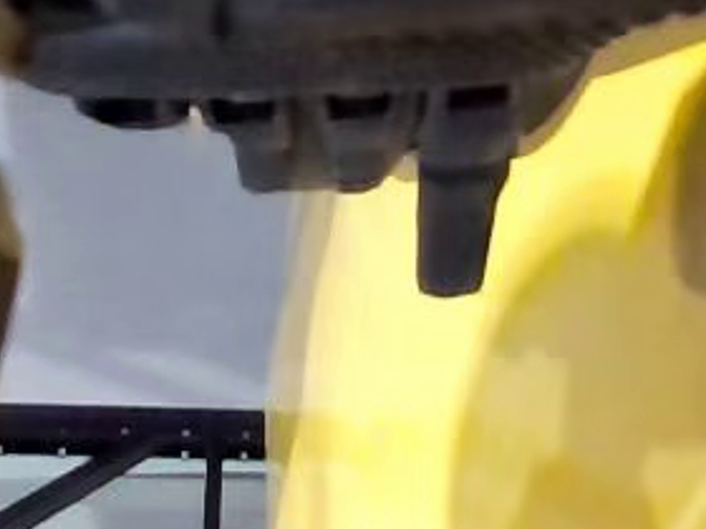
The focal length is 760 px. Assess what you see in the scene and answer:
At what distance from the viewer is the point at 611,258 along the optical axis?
14.0 centimetres

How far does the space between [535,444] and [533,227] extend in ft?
0.145

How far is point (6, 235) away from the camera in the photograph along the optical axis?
6.5 centimetres

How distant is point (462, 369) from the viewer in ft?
0.656

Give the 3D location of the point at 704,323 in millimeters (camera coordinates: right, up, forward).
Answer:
(49, -8, 118)

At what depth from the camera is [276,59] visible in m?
0.067

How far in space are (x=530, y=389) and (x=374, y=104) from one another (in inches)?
3.65

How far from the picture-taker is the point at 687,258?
0.121m

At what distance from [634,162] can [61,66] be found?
10.0cm

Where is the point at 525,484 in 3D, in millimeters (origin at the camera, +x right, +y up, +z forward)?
(35, -45, 164)

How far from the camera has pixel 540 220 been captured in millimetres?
165

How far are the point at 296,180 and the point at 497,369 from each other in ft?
0.281

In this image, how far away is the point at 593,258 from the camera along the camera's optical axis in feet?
0.477

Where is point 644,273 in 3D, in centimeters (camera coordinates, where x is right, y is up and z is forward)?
(4.6, -0.1, 13.1)

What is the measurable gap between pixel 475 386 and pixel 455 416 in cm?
1.4

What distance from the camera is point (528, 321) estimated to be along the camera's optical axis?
0.168m

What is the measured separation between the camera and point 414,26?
63 millimetres
